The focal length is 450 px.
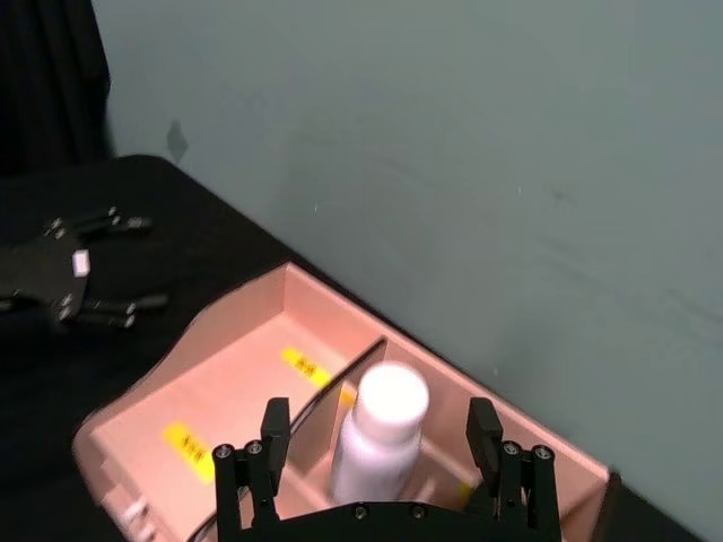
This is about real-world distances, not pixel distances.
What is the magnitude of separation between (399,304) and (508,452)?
1.332 ft

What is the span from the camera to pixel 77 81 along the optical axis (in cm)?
81.2

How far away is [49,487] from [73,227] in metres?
0.199

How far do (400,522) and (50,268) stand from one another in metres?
0.330

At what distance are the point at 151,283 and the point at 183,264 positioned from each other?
0.165 feet

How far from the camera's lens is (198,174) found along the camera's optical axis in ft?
2.454

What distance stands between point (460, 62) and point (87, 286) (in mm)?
352

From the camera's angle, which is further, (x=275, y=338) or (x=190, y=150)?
(x=190, y=150)

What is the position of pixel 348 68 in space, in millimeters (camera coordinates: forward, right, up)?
(463, -10, 212)

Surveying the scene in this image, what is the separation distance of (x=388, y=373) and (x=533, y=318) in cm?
25.4

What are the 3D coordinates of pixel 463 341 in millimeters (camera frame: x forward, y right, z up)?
(496, 117, -78)

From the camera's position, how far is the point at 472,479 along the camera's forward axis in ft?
0.837

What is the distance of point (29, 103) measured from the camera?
0.800 m

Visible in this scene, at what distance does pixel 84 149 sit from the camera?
0.870 meters

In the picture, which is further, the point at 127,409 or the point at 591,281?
the point at 591,281

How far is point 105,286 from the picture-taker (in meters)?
0.516

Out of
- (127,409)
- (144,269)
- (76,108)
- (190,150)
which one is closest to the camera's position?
(127,409)

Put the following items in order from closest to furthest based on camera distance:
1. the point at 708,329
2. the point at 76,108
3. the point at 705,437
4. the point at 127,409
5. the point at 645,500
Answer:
the point at 127,409, the point at 708,329, the point at 705,437, the point at 645,500, the point at 76,108

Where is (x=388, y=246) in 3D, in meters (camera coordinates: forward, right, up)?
(0.519, 0.034, 0.029)

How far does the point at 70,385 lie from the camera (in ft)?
1.325

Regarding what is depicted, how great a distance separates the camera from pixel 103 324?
32.6cm

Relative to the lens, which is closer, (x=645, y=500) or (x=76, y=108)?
(x=645, y=500)

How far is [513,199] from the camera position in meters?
0.396
